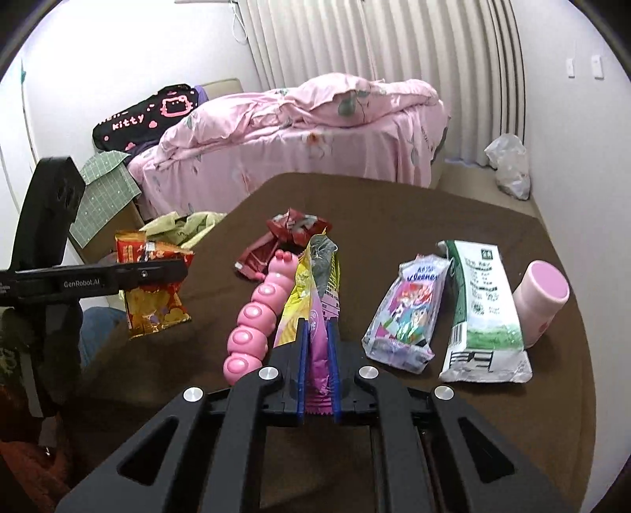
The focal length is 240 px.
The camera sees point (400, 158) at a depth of 49.5 centimeters.
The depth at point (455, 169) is 163.4 centimeters.
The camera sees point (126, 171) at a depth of 117.2 centimeters.
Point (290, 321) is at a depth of 12.4 centimeters.
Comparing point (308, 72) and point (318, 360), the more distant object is point (308, 72).
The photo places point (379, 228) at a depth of 30.9 centimeters.
